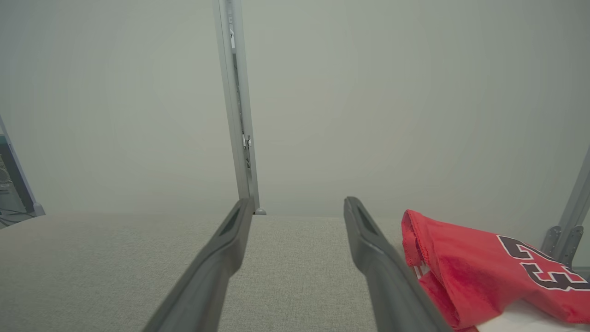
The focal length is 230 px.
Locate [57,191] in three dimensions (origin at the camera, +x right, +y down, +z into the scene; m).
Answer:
(-0.961, 0.108, 0.887)

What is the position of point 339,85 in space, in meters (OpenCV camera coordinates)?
(0.129, -0.225, 0.642)

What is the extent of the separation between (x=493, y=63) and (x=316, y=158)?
518 mm

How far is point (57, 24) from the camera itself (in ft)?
2.248

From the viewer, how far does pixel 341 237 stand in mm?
396

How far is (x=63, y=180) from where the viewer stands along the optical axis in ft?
2.847

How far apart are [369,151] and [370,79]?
20.4 centimetres

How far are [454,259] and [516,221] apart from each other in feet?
2.029

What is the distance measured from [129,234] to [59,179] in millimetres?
754

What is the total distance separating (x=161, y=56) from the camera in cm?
68.1

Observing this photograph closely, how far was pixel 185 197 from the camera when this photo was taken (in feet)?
2.685

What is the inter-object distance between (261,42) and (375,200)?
587 millimetres

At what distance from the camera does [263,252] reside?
0.357 metres

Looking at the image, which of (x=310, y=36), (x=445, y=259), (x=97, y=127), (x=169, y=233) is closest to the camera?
(x=445, y=259)

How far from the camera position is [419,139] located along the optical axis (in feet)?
2.121

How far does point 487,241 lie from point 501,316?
106 mm

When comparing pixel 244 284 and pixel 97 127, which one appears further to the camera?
pixel 97 127

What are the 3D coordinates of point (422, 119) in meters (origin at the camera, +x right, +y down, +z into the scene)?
(0.358, -0.125, 0.629)

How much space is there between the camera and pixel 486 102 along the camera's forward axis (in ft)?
1.901

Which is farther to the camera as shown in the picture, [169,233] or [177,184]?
[177,184]

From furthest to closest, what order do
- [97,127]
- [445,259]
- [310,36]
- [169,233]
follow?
1. [97,127]
2. [310,36]
3. [169,233]
4. [445,259]

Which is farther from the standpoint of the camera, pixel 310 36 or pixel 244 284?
pixel 310 36

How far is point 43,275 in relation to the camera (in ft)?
1.054
